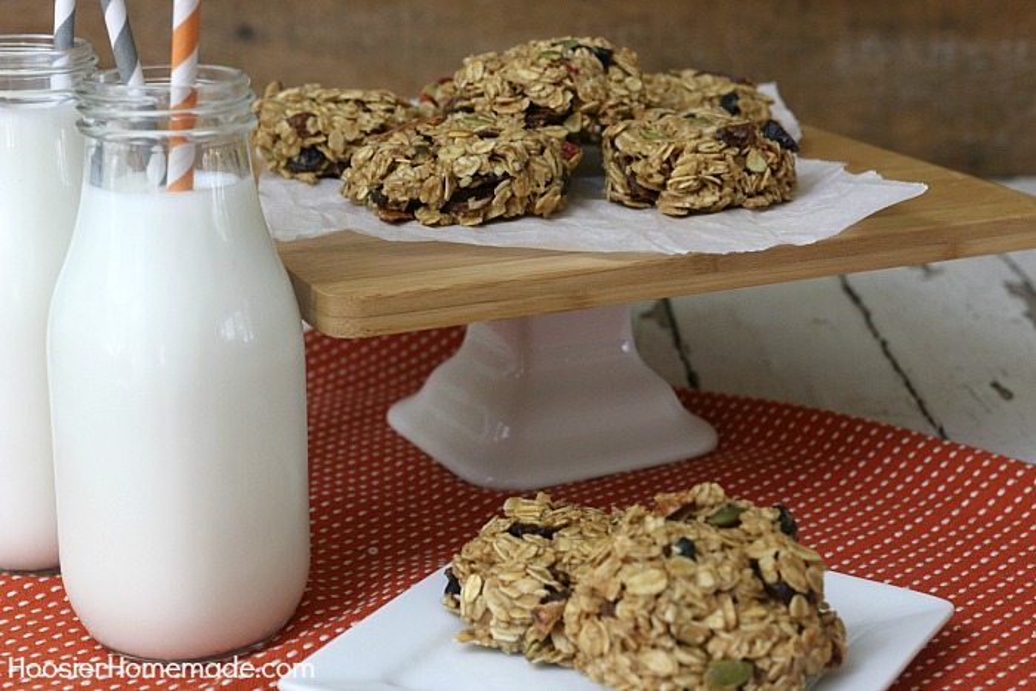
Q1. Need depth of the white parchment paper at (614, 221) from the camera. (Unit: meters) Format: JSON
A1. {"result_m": 0.675}

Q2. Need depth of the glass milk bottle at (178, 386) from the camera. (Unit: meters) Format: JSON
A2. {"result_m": 0.567}

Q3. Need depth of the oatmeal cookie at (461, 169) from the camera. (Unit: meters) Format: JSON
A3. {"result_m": 0.659}

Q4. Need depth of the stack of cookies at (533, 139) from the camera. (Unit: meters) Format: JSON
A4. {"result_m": 0.674}

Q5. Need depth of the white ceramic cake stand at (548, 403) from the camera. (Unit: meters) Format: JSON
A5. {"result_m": 0.756}

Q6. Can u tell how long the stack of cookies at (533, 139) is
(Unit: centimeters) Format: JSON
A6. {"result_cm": 16.9}

